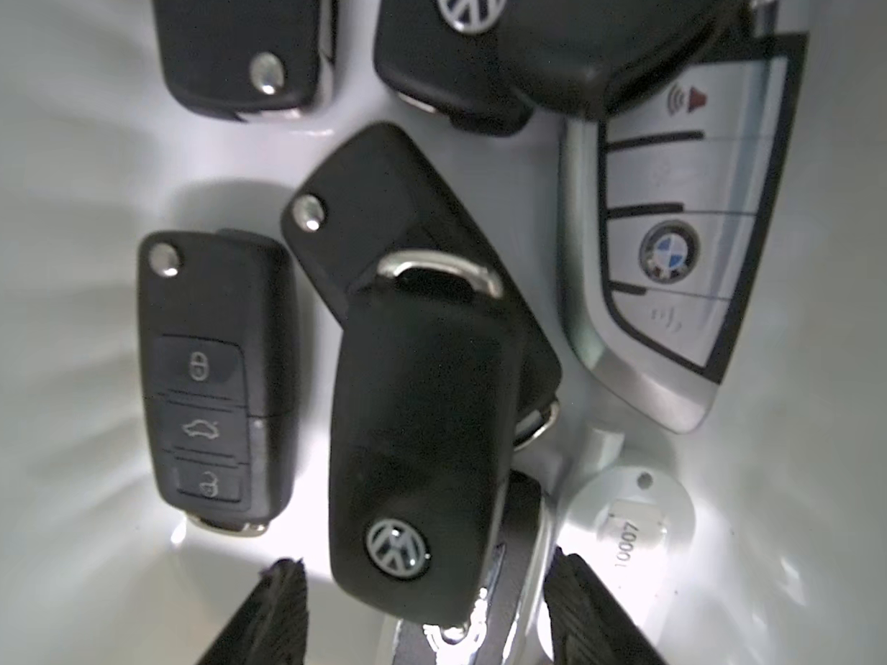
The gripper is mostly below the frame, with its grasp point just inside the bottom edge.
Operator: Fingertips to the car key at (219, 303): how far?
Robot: I estimate 0.081 m.
